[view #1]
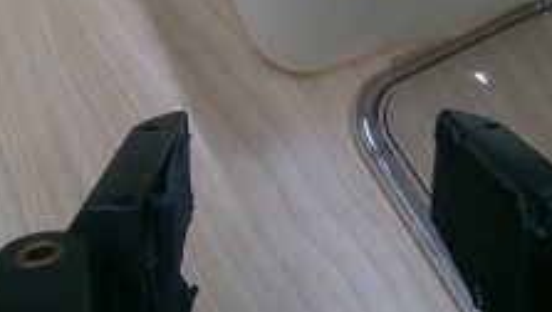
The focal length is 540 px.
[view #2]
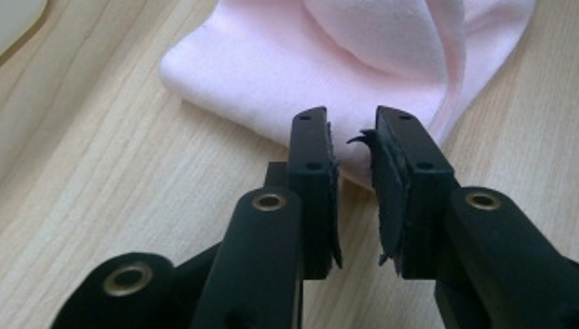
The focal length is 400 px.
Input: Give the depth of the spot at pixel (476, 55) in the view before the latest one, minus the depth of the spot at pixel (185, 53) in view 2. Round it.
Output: 6 in.
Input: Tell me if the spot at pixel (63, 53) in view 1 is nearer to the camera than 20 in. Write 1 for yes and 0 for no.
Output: 1
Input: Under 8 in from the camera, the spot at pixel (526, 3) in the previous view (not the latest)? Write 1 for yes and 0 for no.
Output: 0
